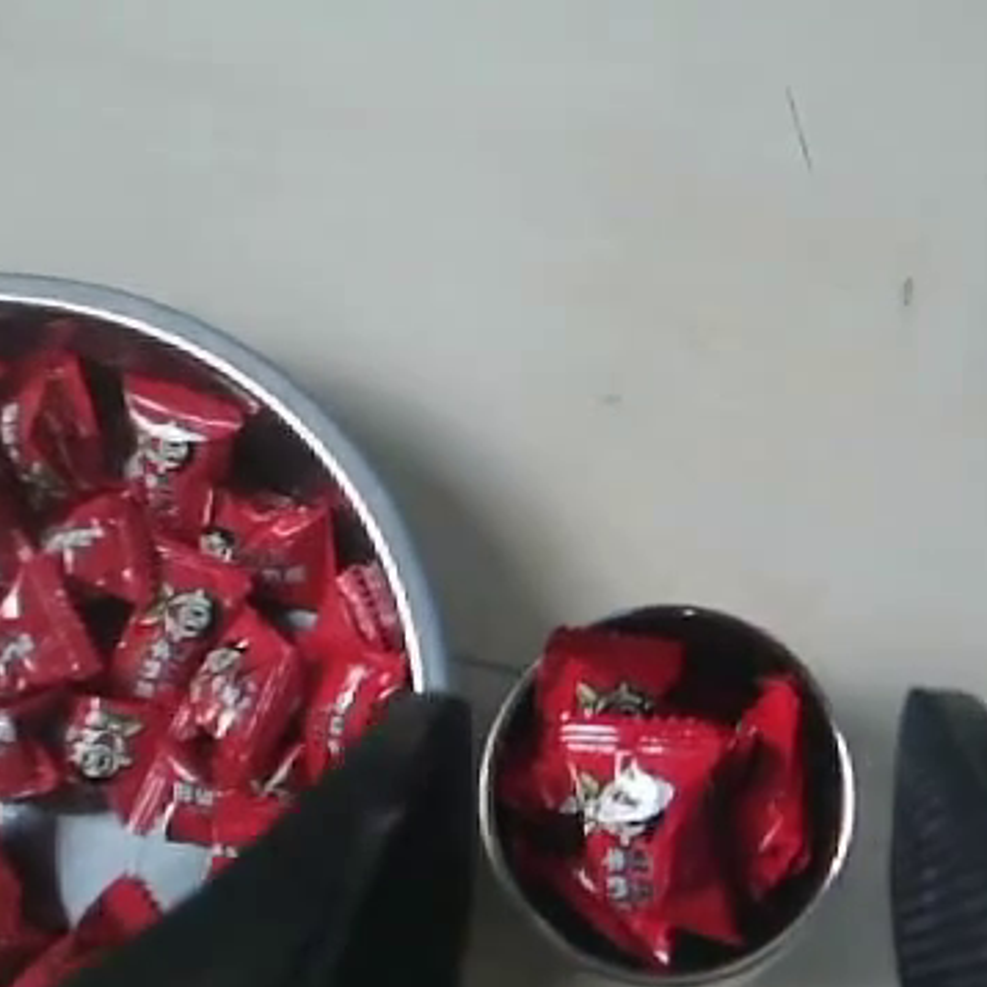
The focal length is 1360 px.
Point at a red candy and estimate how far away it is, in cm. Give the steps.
Location: (186, 428)
Opposite edges: (149, 510), (187, 389)
Span in pixels = sqrt((187 - 149)**2 + (510 - 389)**2) = 127 px
True span ~ 3.0 cm
Distance = focal length * true span / span in pixels = 1360 * 3.0 / 127 = 32.1 cm
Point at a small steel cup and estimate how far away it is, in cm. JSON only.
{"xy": [712, 635], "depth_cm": 25.2}
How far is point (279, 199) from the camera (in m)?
0.368
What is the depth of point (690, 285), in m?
0.360
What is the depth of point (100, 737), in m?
0.300
